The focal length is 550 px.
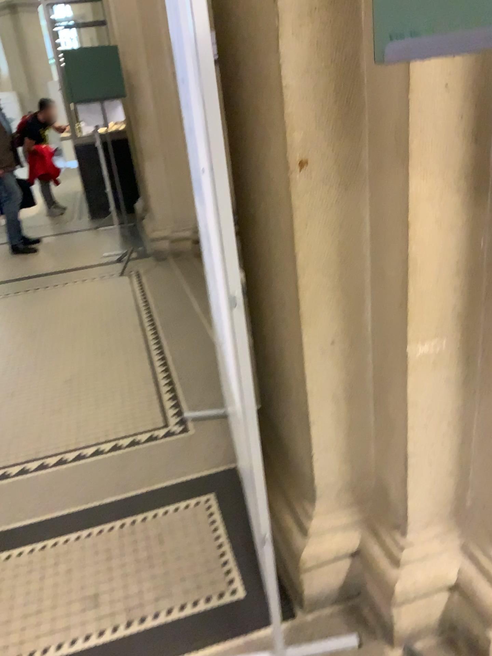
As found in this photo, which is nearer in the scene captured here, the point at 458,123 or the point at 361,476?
the point at 458,123

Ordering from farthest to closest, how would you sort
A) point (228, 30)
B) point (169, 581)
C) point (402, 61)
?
point (169, 581), point (228, 30), point (402, 61)

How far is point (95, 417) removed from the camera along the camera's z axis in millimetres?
2711

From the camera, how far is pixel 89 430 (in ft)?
8.55

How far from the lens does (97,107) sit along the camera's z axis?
14.7ft

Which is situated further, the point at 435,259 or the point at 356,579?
the point at 356,579

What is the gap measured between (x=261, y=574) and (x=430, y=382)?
77 cm

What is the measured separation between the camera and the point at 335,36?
111 centimetres

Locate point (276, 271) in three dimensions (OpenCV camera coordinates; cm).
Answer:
(8, -14, 140)

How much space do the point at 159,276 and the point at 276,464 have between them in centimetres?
310

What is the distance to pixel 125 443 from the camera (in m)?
2.48

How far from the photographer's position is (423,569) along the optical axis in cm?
141

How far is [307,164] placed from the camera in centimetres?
120

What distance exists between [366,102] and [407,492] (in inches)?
36.7

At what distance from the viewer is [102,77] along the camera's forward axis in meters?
4.39

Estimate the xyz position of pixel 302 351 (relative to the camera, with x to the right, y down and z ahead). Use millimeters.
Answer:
(141, 64, 1391)

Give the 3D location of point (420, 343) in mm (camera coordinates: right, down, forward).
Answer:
(385, 38, 1215)

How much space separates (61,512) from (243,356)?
1333 mm

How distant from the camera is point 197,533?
1.92 metres

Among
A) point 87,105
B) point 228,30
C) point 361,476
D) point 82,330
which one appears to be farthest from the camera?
point 87,105

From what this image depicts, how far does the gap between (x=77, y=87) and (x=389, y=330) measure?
161 inches

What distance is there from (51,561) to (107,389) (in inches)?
45.9
